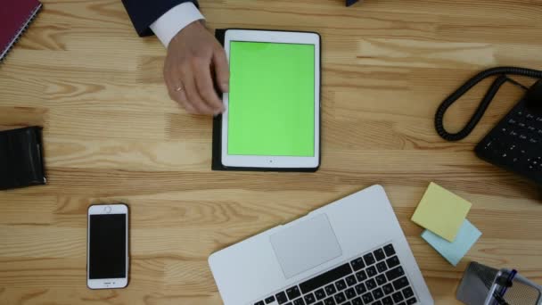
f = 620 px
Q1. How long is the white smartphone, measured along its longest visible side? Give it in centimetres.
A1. 14.3 centimetres.

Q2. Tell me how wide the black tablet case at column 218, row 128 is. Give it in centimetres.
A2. 18.8 centimetres.

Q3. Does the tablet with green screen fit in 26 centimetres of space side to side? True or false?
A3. True.

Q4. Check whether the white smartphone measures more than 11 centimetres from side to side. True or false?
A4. False.

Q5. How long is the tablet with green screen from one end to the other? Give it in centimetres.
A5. 23.3 centimetres.

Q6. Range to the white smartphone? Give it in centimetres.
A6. 104.9 centimetres.

